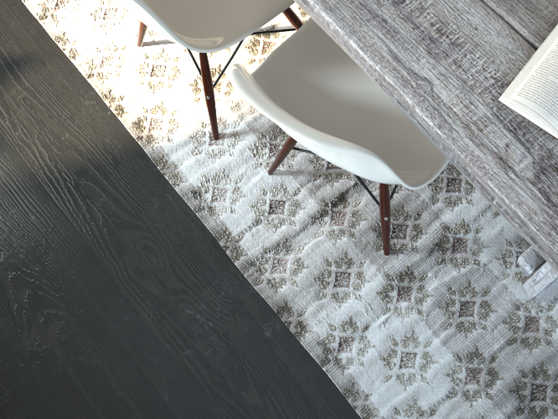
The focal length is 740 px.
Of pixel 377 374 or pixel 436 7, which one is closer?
pixel 436 7

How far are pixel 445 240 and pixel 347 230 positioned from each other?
0.26m

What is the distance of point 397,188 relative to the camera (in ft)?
6.52

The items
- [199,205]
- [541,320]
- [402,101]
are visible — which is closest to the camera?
[402,101]

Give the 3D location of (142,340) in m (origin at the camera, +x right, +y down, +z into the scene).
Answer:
(-0.35, 0.34, 1.94)

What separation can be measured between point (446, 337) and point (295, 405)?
0.42 m

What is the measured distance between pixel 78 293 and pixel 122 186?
0.31 m

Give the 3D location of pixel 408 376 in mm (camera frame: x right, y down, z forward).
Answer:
(322, 416, 1840)

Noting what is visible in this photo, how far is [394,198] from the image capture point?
6.50 feet

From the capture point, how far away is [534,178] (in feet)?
3.82

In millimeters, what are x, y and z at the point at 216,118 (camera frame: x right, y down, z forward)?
(-169, -247, 2023)

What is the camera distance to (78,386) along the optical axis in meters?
1.92

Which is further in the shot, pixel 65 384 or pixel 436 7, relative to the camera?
pixel 65 384

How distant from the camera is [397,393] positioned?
6.01ft

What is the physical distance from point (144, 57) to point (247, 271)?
2.37 ft

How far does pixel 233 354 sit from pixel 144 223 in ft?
1.43

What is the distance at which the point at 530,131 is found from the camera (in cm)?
119

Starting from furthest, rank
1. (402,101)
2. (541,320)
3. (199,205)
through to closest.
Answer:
1. (199,205)
2. (541,320)
3. (402,101)

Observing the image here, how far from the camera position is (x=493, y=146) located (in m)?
1.18

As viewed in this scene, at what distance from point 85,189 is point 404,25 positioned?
1141mm

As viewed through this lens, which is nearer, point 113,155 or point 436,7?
point 436,7

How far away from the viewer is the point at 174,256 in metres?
2.00

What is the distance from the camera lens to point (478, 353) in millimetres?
1838
